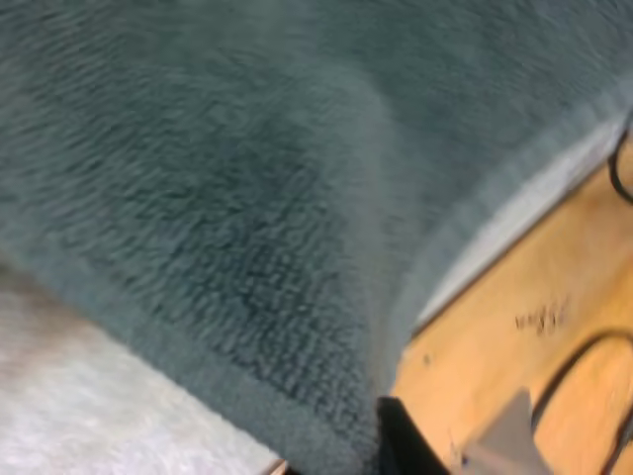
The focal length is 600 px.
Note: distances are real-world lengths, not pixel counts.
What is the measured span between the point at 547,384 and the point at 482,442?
0.077m

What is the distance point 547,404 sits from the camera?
1.372 feet

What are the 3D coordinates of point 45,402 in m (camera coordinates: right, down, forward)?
(-0.084, 0.046, 0.180)

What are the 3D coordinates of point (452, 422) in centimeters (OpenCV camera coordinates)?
(6.8, 9.6, 33.5)

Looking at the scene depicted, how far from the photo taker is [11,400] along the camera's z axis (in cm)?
17.4

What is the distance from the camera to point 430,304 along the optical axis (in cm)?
29.9

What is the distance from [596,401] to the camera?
19.03 inches

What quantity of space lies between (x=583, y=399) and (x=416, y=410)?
21.4 cm

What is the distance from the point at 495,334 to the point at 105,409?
0.750ft

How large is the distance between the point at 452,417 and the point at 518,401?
0.074m

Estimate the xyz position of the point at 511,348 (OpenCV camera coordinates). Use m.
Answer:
(0.110, 0.061, 0.365)

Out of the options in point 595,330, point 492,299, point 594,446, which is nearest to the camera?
point 492,299

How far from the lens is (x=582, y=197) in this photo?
38.9 cm

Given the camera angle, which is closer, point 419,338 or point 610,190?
point 419,338

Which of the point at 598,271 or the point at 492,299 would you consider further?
the point at 598,271

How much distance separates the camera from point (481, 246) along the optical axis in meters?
0.318

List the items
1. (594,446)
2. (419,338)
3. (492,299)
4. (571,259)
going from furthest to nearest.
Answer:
1. (594,446)
2. (571,259)
3. (492,299)
4. (419,338)

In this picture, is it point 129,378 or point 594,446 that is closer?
point 129,378

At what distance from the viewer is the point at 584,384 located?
45.6cm

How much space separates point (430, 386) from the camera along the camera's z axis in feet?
1.030

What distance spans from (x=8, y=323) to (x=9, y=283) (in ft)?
0.037

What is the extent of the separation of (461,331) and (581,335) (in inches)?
5.97

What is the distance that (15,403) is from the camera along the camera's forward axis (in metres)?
0.175
